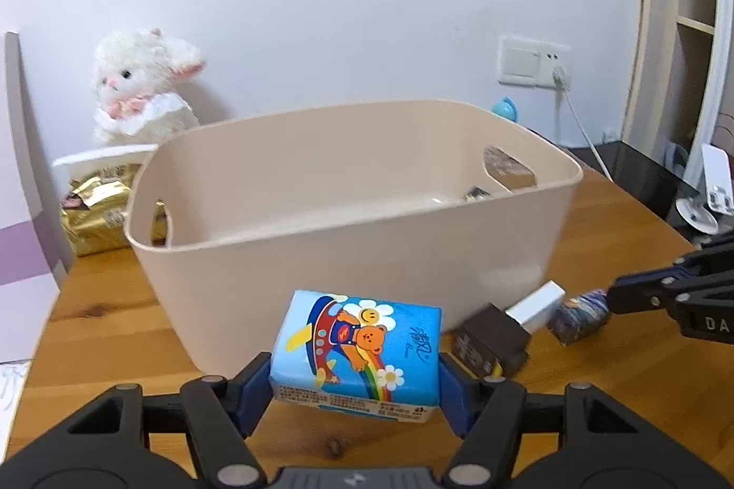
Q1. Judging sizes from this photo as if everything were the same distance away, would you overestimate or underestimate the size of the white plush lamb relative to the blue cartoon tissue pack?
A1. Underestimate.

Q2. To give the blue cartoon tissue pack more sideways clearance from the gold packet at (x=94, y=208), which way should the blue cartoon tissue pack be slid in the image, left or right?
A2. Right.

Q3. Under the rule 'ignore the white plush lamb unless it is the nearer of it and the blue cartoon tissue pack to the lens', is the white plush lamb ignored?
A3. Yes.

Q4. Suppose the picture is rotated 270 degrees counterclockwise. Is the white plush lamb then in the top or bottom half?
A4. Top.

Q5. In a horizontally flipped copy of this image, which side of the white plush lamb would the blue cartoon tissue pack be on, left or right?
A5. Left.

